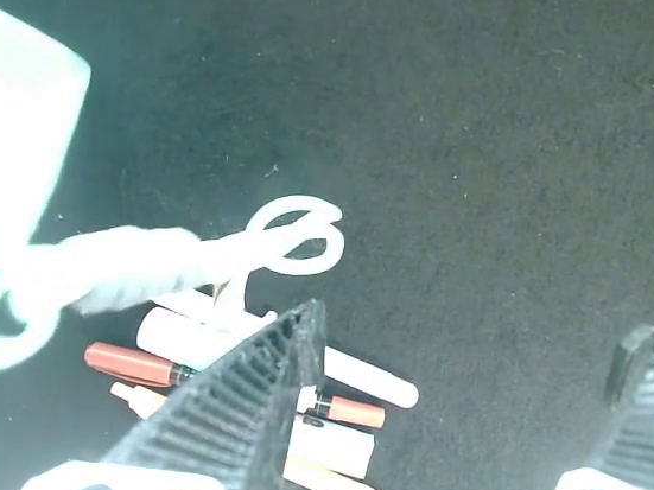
Operator: does point <272, 235> sit further than 12 cm away from the lens
Robot: yes
Operator: Point <386, 417> and point <283, 220>: distance (centimetres)?
Robot: approximately 10.4 cm
Operator: Work out how far point <480, 437> is from the camera's viewpoint. Give it in centimetres.
Robot: approximately 25.1 cm
Operator: please estimate depth for point <283, 220>
Give it in centimetres.
Robot: approximately 25.3 cm
Operator: Between point <533, 7> and point <272, 235>, what's the distance (centimetres)?
Robot: approximately 16.0 cm
Operator: Is point <471, 374> more than 40 cm from where the picture was taken?
Robot: no
Operator: Point <386, 417> is less than 20 cm from camera, true?
Robot: no
